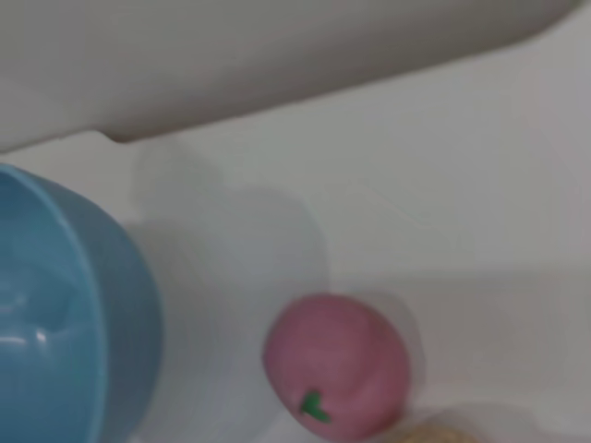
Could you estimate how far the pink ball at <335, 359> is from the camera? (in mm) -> ~225 millimetres
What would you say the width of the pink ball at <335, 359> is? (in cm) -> ~6 centimetres
